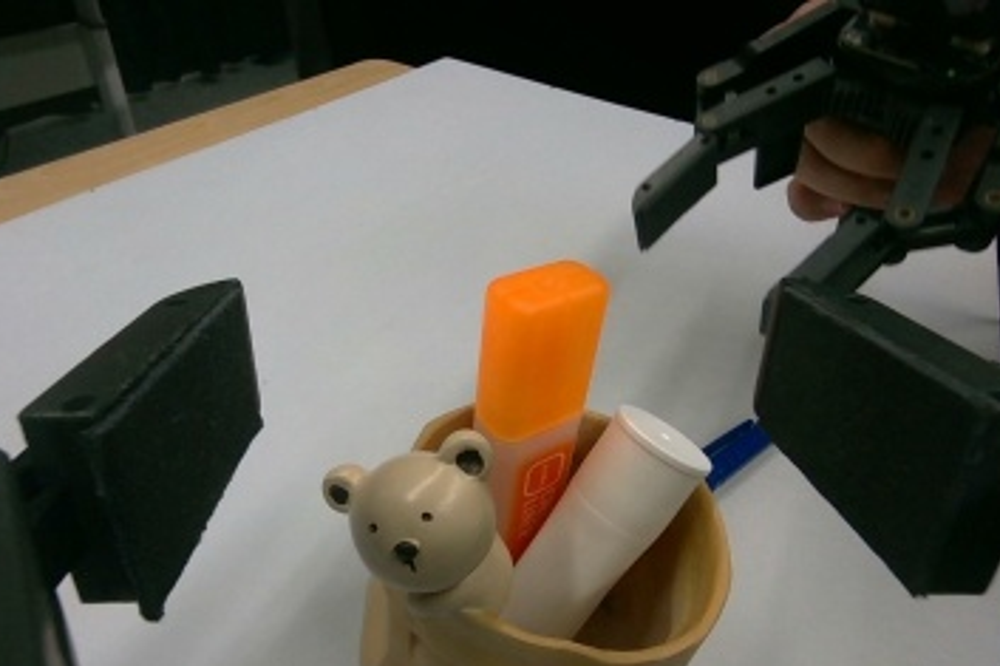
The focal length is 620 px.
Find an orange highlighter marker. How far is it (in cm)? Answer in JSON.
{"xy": [545, 301], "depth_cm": 12.3}
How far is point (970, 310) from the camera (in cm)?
35.2
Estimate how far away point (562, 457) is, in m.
0.153
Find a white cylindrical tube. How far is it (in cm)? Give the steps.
Position in the image: (647, 466)
Endpoints: (559, 503), (639, 557)
Size in pixels = sqrt((639 - 559)**2 + (557 - 503)**2) = 97 px
Real size ~ 2.2 cm
Depth = focal length * real size / size in pixels = 620 * 2.2 / 97 = 14.1 cm
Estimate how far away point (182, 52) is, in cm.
218.8
